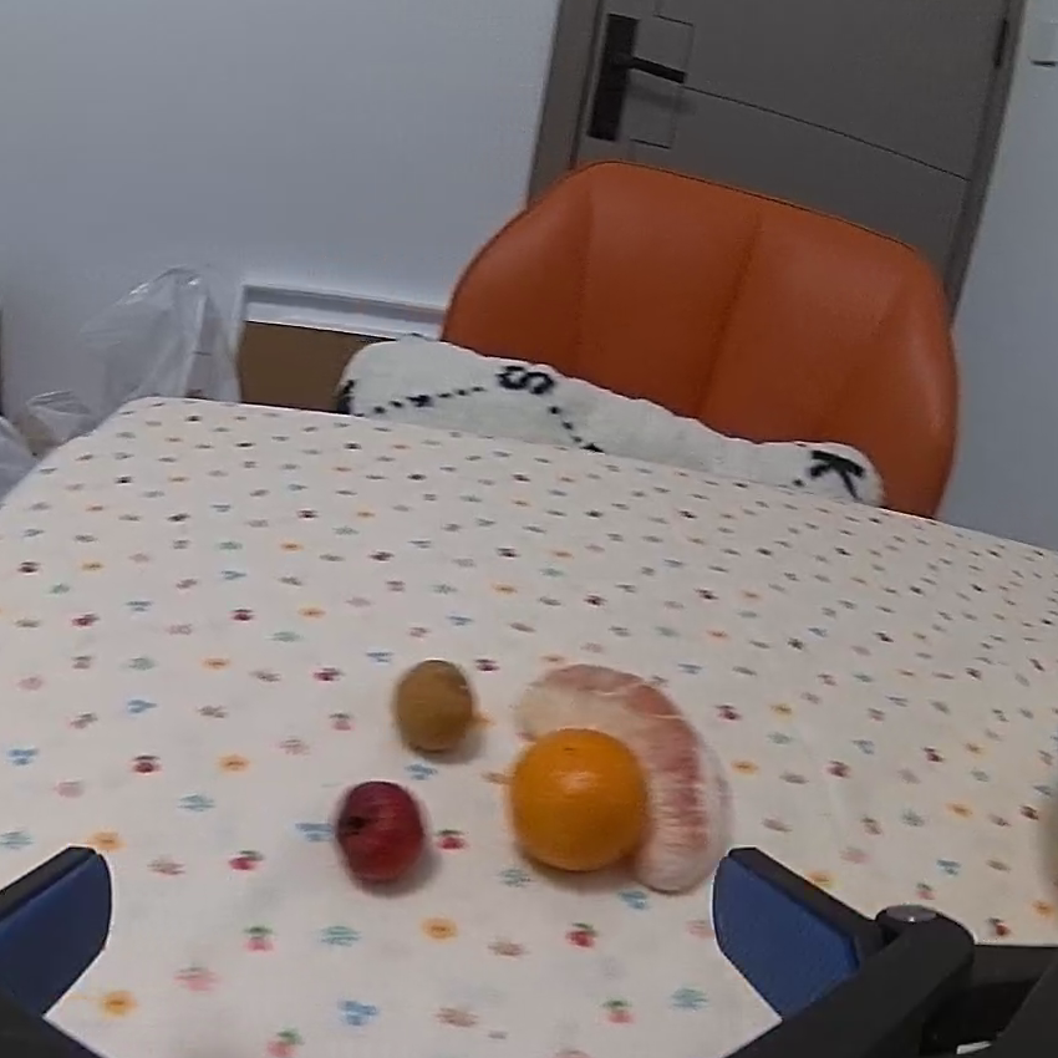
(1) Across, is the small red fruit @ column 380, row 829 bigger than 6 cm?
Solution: no
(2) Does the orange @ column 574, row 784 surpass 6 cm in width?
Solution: no
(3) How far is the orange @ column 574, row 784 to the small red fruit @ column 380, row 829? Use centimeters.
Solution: 5.1
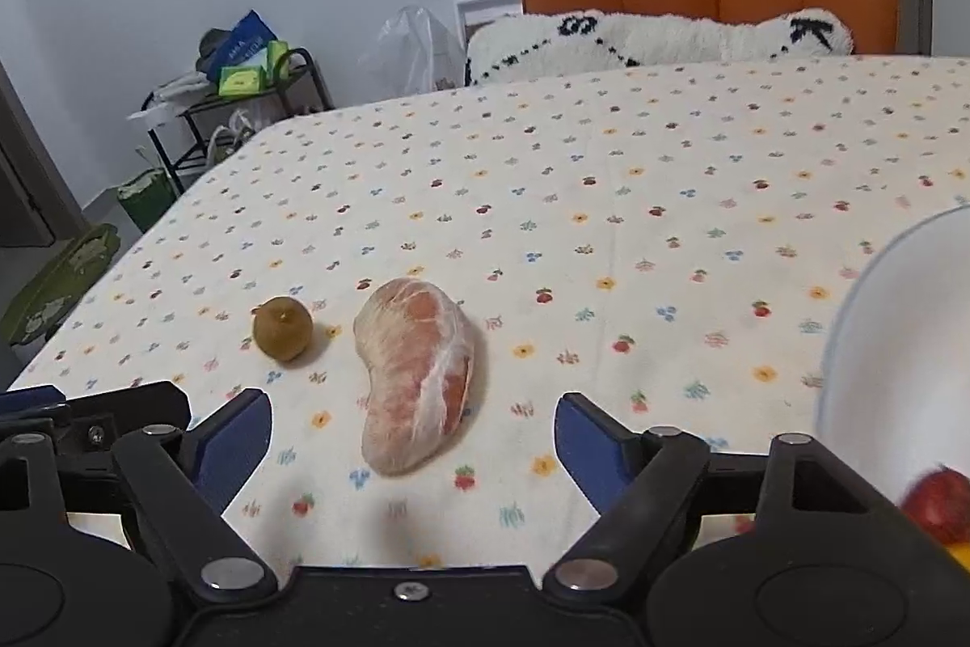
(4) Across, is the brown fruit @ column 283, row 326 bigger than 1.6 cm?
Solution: yes
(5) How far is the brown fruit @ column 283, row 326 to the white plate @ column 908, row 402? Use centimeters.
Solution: 23.4
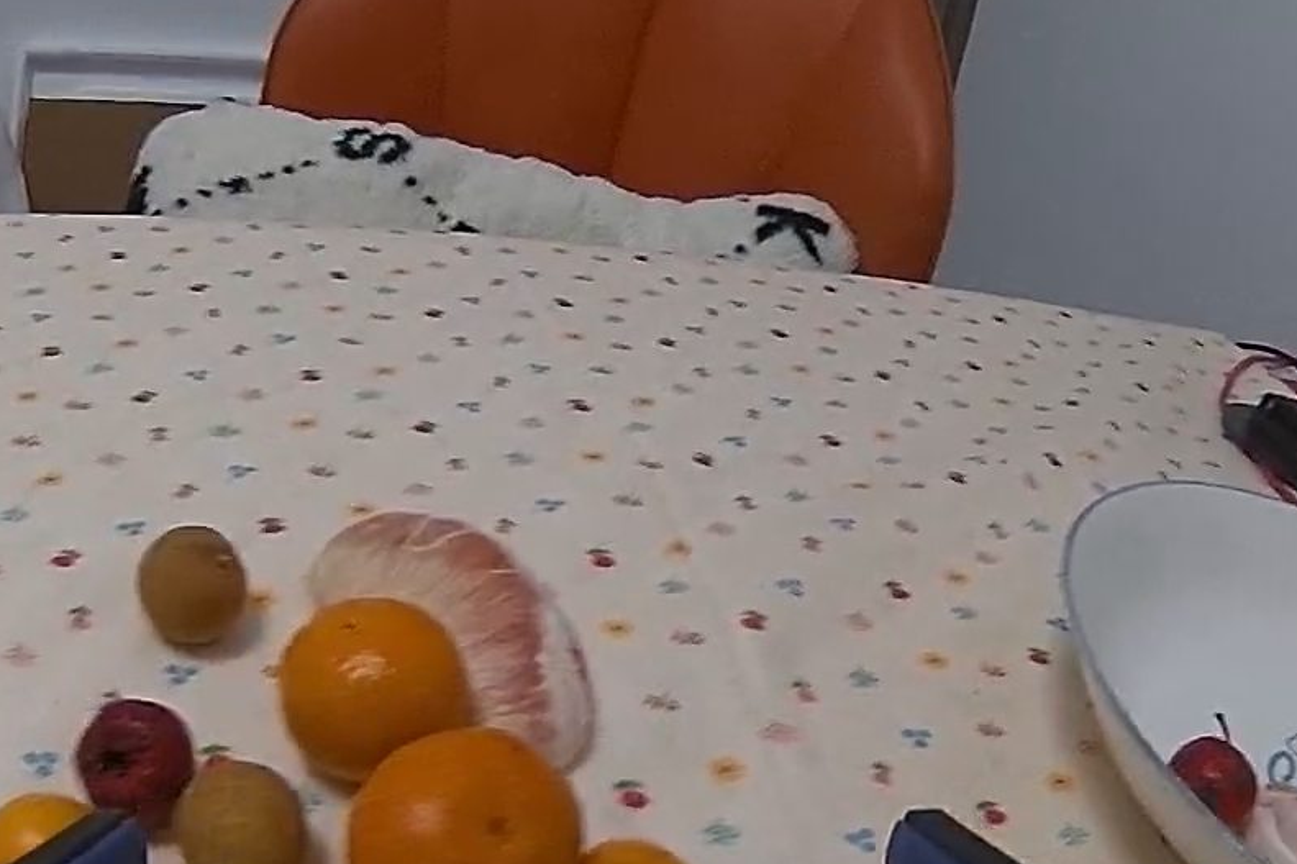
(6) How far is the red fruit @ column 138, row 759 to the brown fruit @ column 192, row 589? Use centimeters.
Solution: 5.6
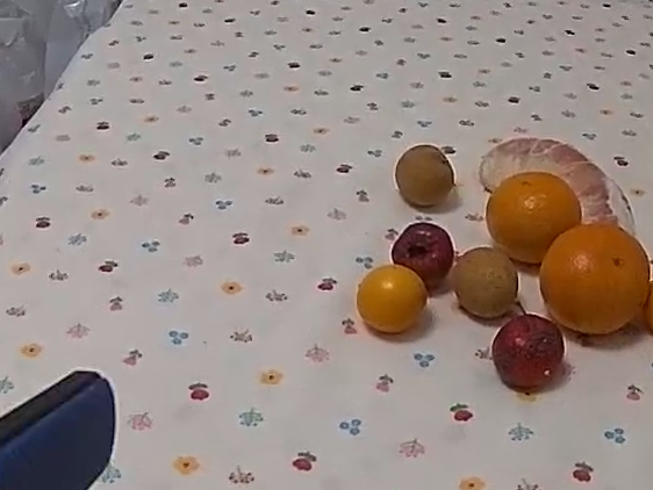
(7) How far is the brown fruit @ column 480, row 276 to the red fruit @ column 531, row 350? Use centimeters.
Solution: 4.0
